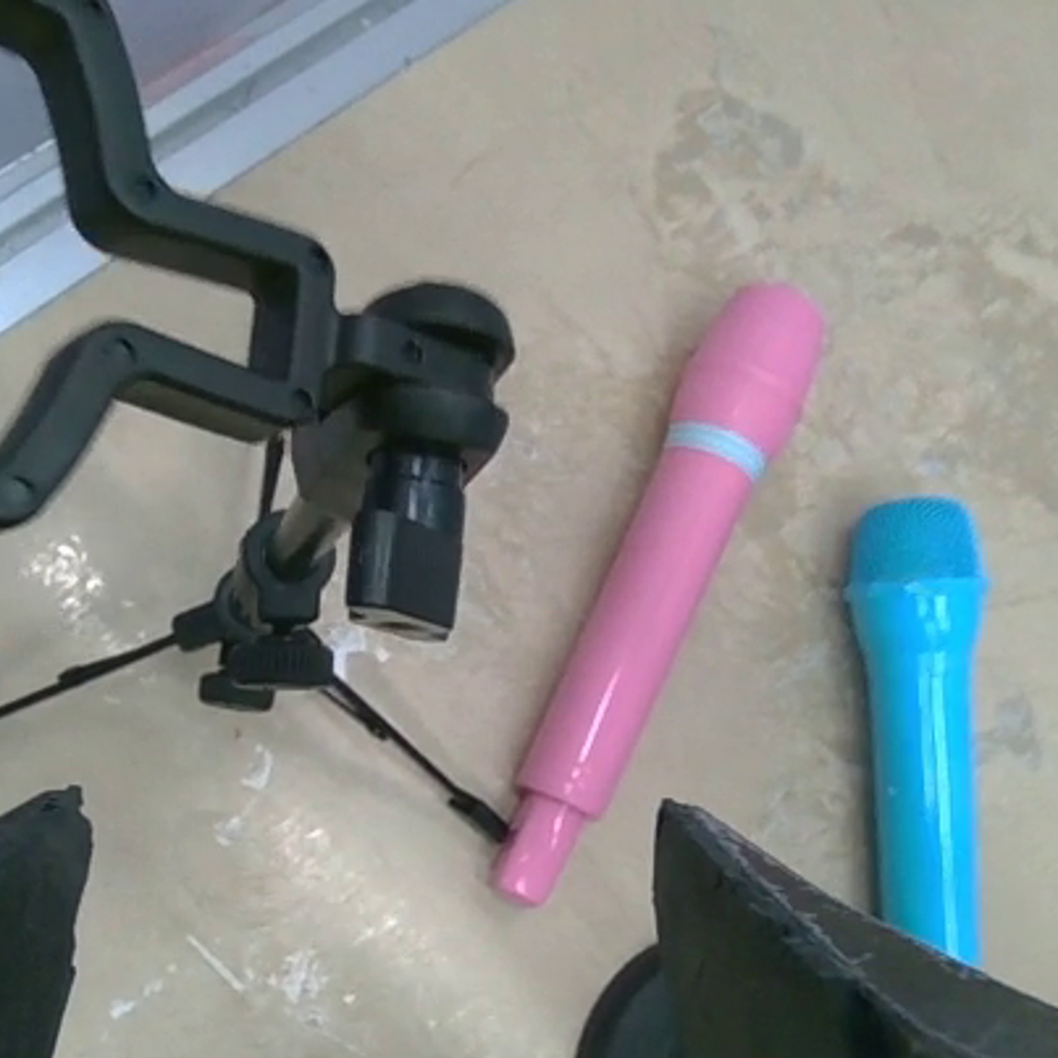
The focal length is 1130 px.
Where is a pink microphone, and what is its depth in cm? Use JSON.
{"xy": [744, 387], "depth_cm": 39.1}
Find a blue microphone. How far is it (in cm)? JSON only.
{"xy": [912, 550], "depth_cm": 40.1}
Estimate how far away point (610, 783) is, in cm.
38.0
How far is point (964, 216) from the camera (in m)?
0.470
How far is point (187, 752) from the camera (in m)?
0.373
